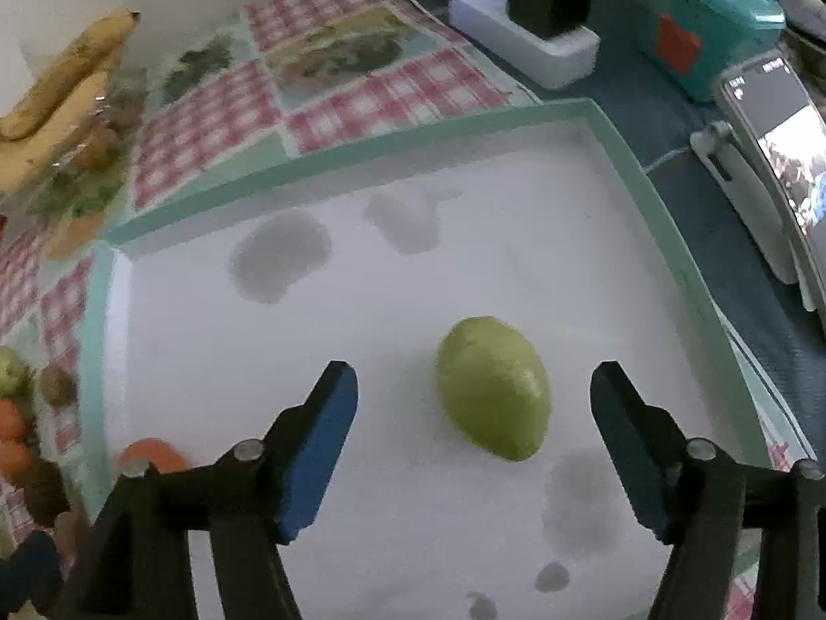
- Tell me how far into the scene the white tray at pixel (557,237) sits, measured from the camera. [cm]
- 19.4 centimetres.
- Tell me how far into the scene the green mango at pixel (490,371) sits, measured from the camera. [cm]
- 13.3 centimetres.
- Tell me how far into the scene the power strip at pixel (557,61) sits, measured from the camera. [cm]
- 23.3 centimetres.
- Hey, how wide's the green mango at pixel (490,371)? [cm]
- 5.0 centimetres.
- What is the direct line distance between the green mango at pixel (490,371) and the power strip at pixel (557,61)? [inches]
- 7.7 inches.
